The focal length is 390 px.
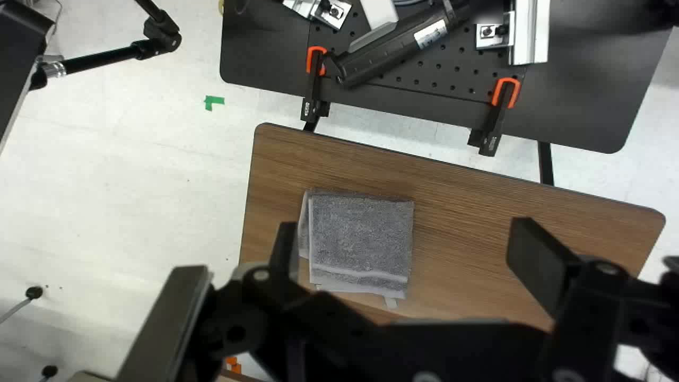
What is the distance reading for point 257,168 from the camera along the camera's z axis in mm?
662

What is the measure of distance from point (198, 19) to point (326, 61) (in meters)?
1.019

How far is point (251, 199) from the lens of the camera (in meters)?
0.681

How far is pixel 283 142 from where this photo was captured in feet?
2.101

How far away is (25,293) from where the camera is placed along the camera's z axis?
1.949 meters

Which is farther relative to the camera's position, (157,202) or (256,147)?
(157,202)

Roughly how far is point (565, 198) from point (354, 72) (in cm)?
36.1

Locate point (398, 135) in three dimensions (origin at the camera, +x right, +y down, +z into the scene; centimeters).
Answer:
(19.5, -19.2, 131.2)

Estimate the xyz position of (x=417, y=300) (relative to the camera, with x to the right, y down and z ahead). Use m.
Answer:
(0.133, 0.188, 0.677)

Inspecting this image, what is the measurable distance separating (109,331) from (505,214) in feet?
6.716

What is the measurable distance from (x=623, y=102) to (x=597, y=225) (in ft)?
0.588

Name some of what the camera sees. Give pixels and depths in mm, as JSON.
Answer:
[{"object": "black bench", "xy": [583, 95], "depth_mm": 530}]

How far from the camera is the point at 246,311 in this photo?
0.362 feet

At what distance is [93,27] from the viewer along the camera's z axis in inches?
56.04

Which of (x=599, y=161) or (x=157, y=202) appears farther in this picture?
(x=157, y=202)

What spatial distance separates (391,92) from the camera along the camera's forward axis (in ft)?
1.876

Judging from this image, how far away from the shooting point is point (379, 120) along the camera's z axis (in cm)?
130.6

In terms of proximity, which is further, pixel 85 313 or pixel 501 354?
pixel 85 313
